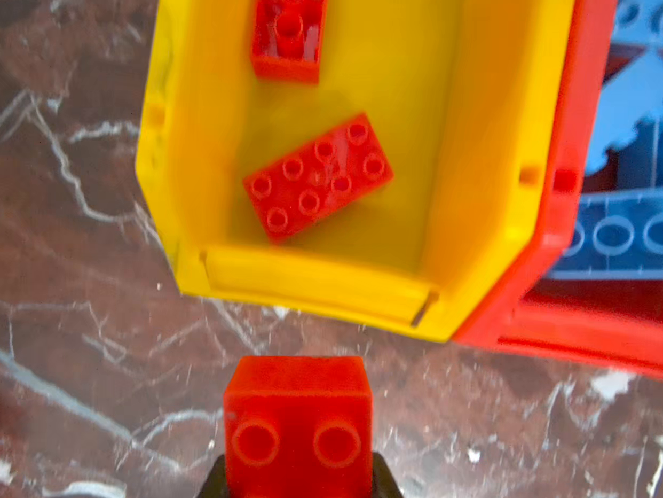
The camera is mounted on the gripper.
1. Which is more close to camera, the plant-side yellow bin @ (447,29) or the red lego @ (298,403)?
That would be the red lego.
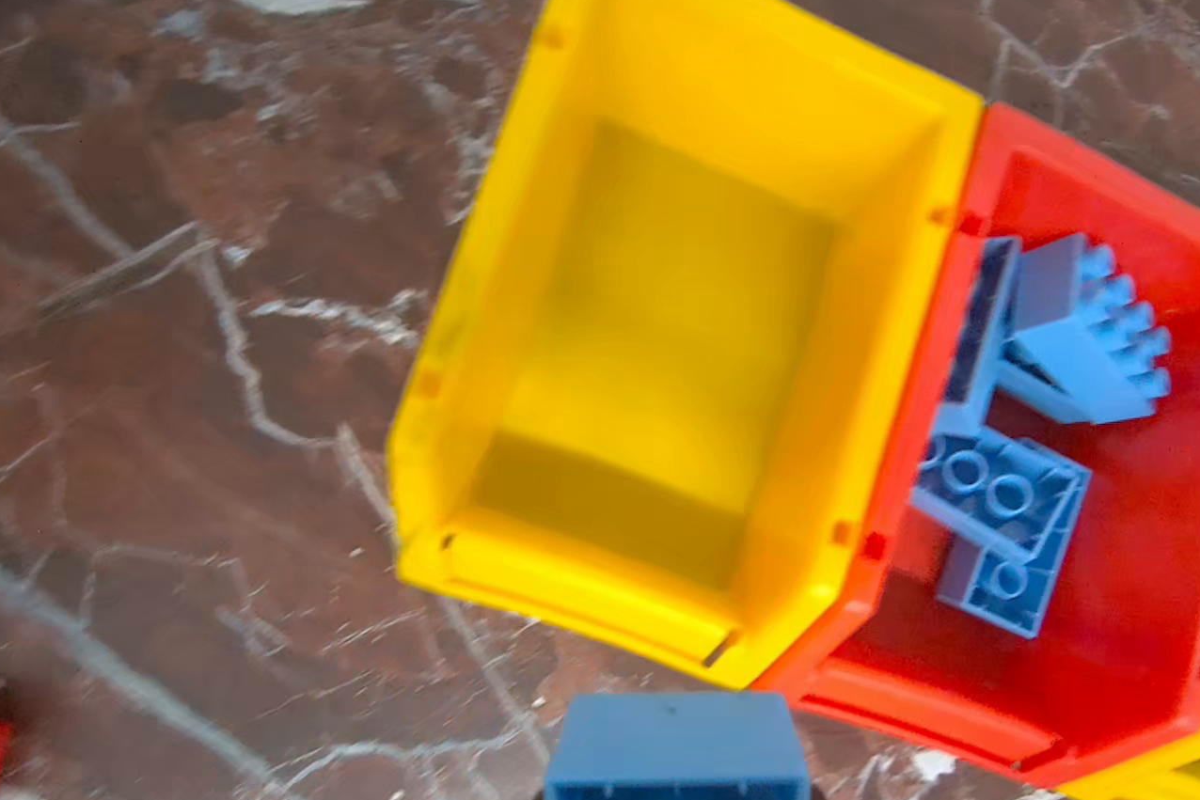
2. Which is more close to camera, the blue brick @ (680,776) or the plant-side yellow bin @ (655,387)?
That would be the blue brick.
